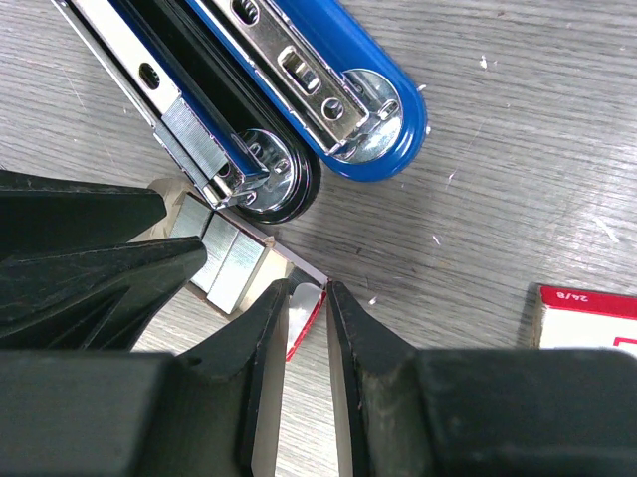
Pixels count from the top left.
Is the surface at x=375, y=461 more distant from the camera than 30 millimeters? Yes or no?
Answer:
yes
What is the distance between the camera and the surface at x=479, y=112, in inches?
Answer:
5 inches
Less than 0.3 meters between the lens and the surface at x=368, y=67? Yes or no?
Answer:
yes
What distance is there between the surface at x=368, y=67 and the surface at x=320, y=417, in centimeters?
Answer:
14 centimeters
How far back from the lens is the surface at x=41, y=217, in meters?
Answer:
0.11 meters
